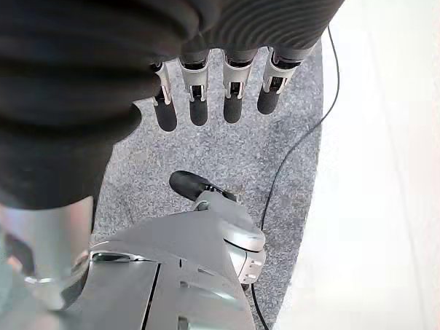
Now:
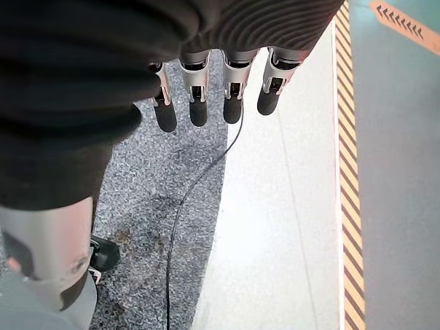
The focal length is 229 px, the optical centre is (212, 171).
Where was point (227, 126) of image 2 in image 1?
[323, 94]
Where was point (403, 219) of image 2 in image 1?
out of view
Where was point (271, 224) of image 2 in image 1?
[370, 187]
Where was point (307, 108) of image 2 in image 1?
[415, 66]
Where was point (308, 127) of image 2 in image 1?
[416, 87]
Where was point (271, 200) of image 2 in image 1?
[370, 164]
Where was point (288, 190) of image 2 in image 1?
[390, 154]
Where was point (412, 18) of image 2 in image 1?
out of view
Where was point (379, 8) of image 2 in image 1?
out of view
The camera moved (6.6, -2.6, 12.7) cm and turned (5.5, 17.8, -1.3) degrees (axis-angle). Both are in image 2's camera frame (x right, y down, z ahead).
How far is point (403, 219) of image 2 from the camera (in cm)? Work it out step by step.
In image 1: out of view, so can't triangulate
Depth by eye ≈ 87.9 cm
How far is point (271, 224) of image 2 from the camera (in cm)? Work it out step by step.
In image 1: (370, 187)
Lens distortion: small
Corrected for the turn = (370, 187) rotated by (-5.5, -17.8, 1.3) degrees = (282, 208)
Parallax in y = 208 − 224 = -16 px
Pixels from centre = 208 − 171 = 37 px
Depth = (focal length × move down − pixels from centre × move ahead) / parallax = (229 × (-2.6) − 37 × 12.7) / (-16) = (-595.4 − 469.9) / (-16) = -1065.3 / (-16) = 66.6 cm
